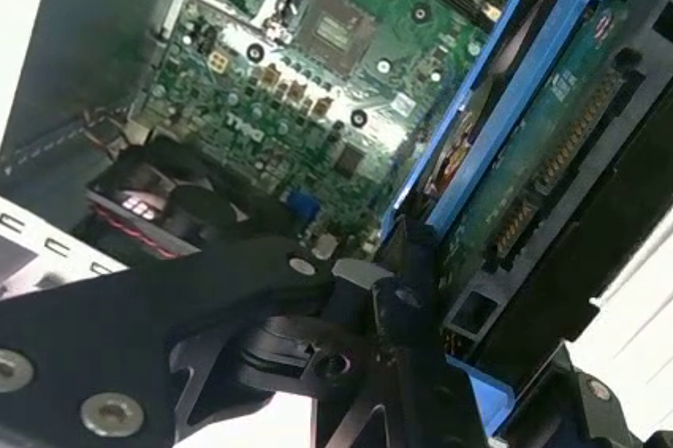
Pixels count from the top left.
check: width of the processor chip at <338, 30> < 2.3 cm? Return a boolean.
false

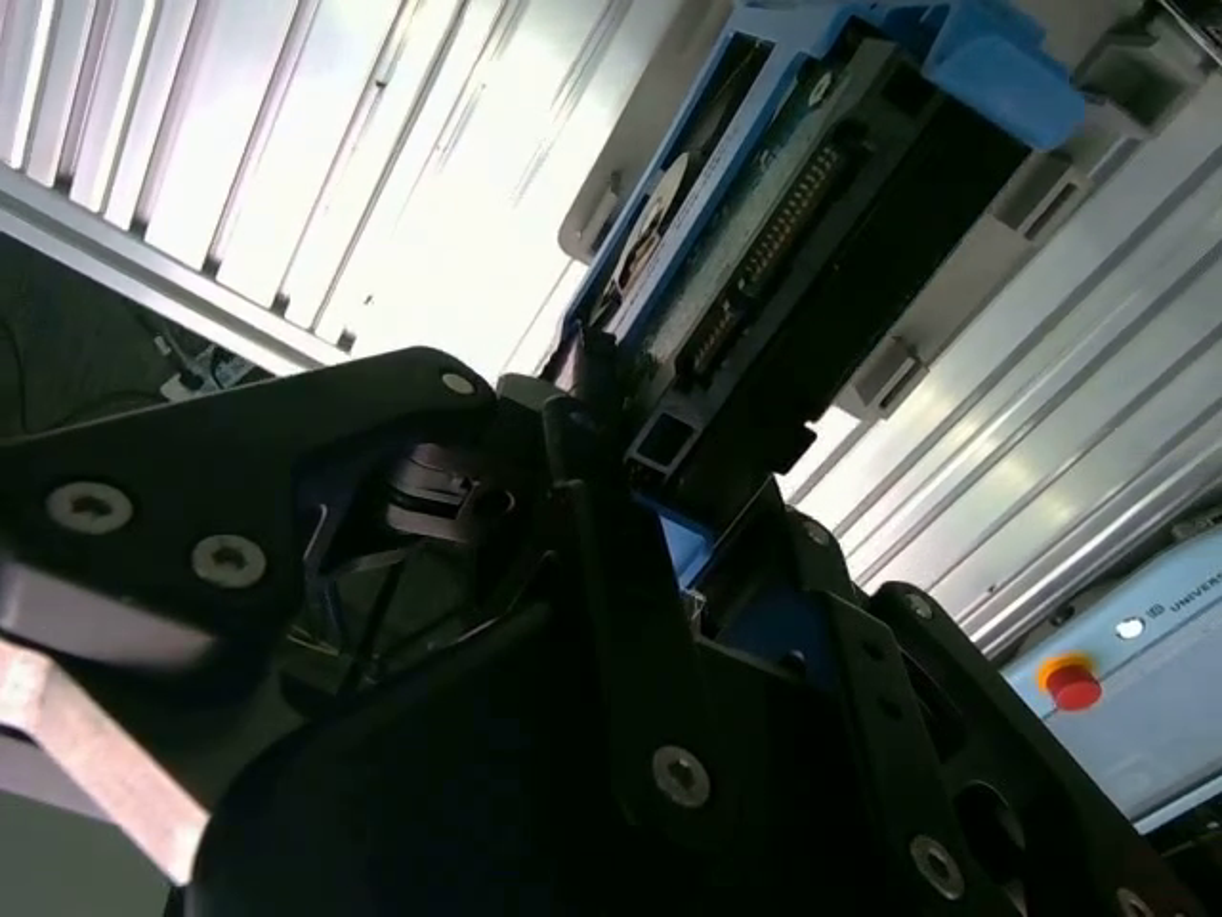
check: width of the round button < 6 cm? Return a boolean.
true

